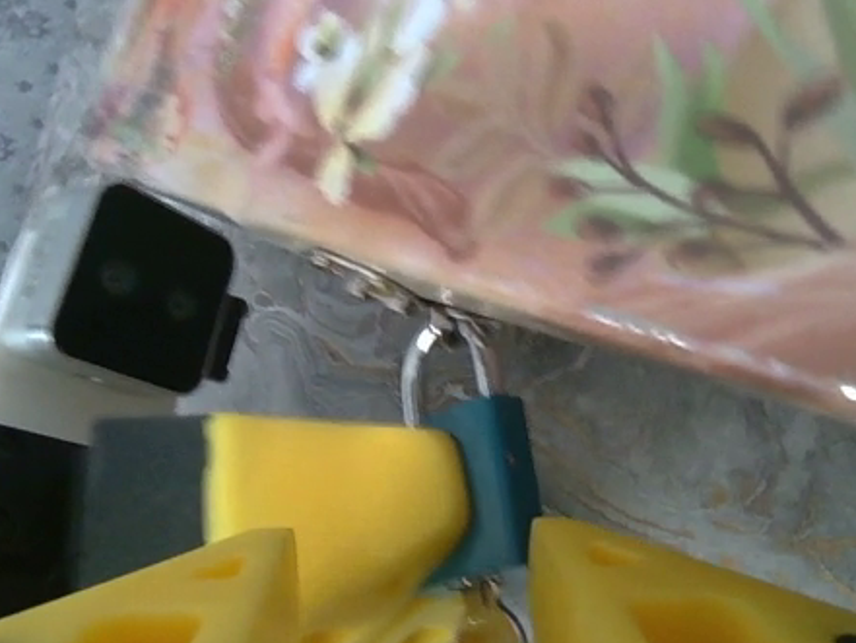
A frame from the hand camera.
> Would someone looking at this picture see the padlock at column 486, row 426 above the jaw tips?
Yes.
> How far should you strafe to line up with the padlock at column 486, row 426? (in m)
0.010 m to the right.
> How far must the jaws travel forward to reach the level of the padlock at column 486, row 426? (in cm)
1.8 cm.
